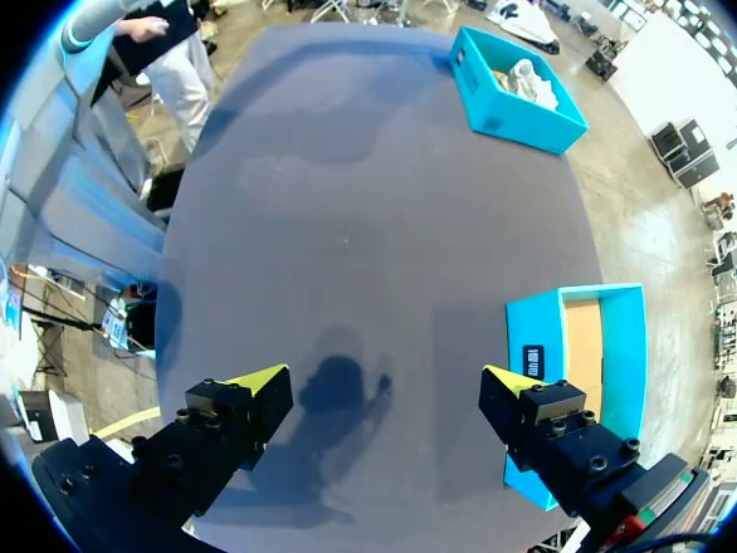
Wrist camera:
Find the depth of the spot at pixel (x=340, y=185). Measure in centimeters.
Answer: 45.6 cm
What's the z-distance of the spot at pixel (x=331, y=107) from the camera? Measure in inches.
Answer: 19.8 in
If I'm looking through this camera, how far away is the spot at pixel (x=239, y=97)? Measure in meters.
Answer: 0.497 m
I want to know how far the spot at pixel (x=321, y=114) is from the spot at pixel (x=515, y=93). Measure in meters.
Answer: 0.549 m
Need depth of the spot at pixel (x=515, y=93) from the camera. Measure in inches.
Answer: 21.2 in
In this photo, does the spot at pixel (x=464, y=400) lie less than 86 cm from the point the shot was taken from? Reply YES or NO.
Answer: YES
